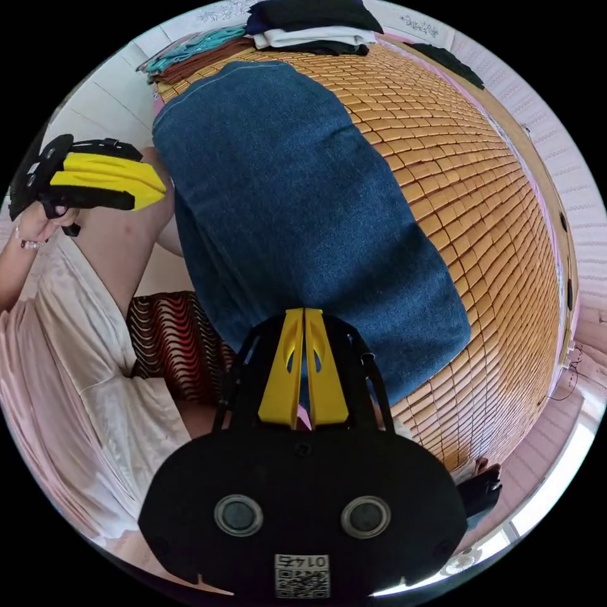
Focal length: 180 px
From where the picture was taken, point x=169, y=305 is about 28cm away.
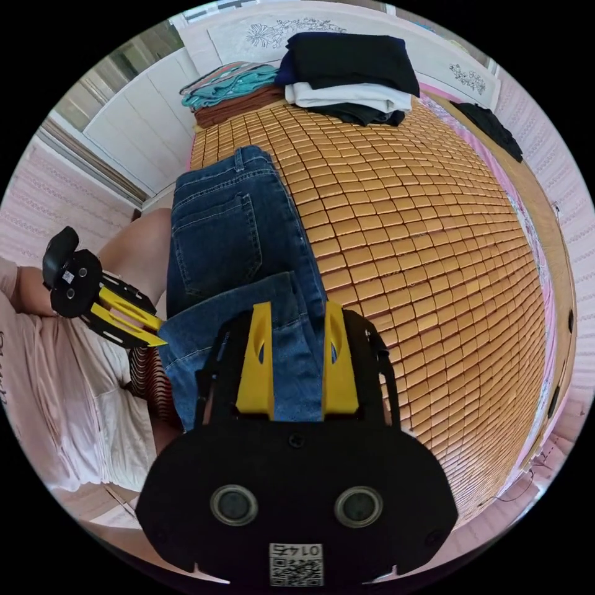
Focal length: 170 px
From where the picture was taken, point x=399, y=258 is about 23cm away.
